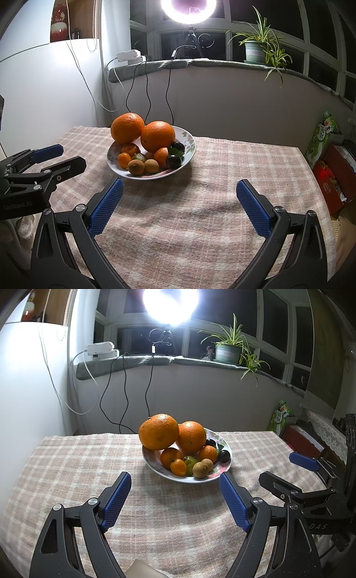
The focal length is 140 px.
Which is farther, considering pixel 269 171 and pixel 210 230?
pixel 269 171

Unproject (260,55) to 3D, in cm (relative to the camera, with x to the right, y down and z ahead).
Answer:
(35.9, -37.1, 43.7)

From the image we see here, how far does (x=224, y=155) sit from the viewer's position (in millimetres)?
282

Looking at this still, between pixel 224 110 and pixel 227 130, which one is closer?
pixel 224 110

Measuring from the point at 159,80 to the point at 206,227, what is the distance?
1.850 feet

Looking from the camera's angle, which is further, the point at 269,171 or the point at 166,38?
the point at 166,38

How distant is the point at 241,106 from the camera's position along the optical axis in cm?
54.2

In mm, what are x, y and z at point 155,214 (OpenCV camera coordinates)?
(-35, 107, 176)

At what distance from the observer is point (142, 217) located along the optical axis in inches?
6.66

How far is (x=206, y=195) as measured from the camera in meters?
0.201

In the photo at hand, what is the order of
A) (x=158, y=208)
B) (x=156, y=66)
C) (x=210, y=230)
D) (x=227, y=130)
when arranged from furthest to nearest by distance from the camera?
1. (x=227, y=130)
2. (x=156, y=66)
3. (x=158, y=208)
4. (x=210, y=230)

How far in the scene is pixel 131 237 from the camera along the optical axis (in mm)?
136

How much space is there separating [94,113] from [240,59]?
123.1 centimetres

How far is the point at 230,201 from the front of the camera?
0.186 m

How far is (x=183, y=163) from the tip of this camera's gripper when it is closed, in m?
0.097

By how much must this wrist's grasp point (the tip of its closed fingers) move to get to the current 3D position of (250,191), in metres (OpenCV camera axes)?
(0.052, 0.001, -0.043)

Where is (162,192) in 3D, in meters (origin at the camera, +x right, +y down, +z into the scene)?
(-0.027, 0.085, 0.212)

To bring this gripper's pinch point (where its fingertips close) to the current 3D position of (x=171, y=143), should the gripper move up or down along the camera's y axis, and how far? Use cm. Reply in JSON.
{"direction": "up", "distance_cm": 3.0}

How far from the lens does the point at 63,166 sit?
9.7 centimetres

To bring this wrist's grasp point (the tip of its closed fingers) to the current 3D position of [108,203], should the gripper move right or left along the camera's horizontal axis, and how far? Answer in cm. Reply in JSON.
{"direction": "left", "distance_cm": 5.0}

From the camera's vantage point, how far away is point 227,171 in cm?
24.5

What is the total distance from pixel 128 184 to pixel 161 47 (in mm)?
1383

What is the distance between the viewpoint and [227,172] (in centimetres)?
24.0

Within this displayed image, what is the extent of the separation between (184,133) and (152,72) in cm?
39.0

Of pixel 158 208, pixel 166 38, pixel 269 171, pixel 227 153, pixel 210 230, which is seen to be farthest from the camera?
pixel 166 38

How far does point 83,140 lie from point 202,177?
0.371 metres

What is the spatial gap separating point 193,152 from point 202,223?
0.122m
